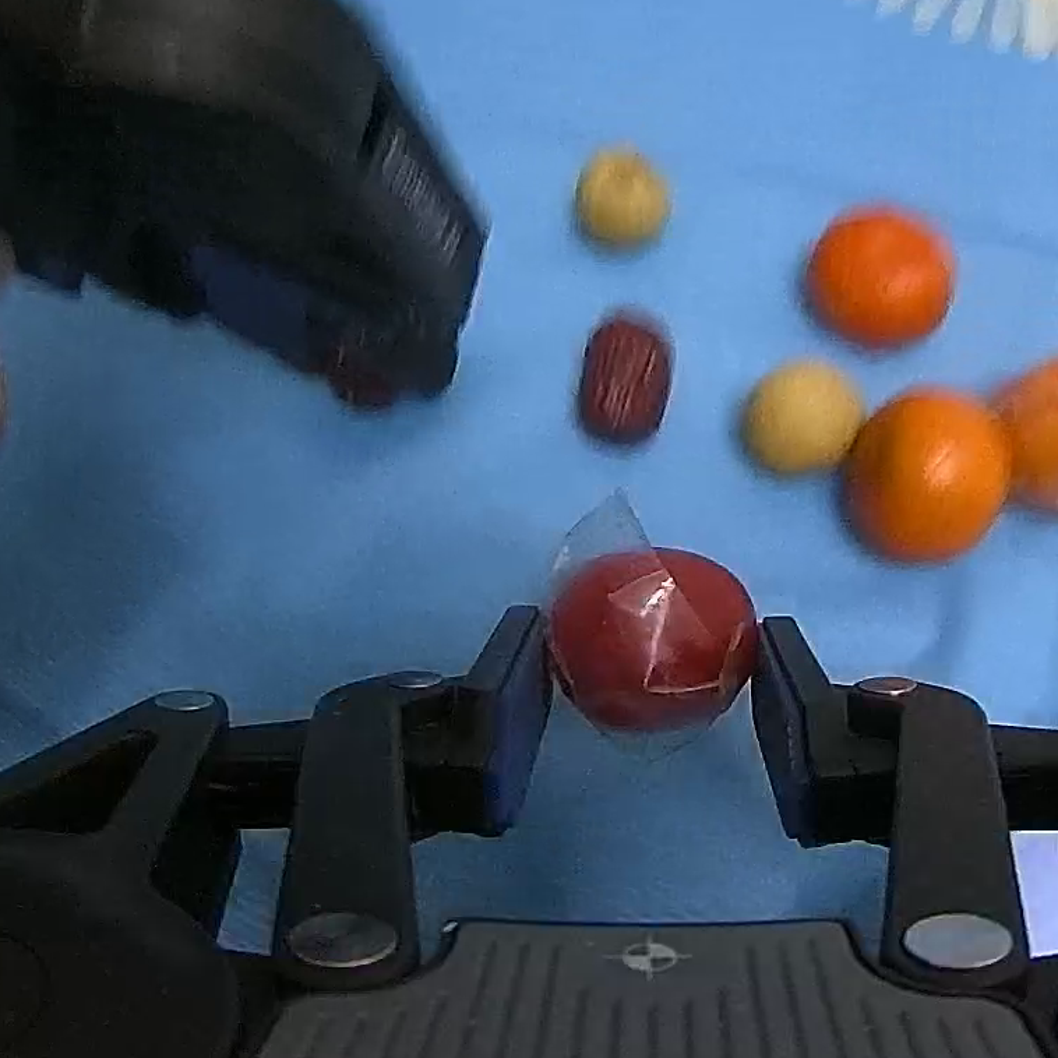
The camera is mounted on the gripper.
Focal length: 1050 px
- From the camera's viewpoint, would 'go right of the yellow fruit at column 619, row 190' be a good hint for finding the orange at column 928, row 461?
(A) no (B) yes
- B
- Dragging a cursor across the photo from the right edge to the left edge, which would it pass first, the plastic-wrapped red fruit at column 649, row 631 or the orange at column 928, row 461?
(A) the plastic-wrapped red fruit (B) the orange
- B
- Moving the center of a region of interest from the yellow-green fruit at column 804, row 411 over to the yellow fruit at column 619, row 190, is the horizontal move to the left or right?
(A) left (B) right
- A
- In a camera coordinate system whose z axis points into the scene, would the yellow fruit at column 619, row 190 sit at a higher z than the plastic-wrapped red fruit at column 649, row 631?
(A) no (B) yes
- B
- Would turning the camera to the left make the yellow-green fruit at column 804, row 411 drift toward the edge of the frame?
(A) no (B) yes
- B
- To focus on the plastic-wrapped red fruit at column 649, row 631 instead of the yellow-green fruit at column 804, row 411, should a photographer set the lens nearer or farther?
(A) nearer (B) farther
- A
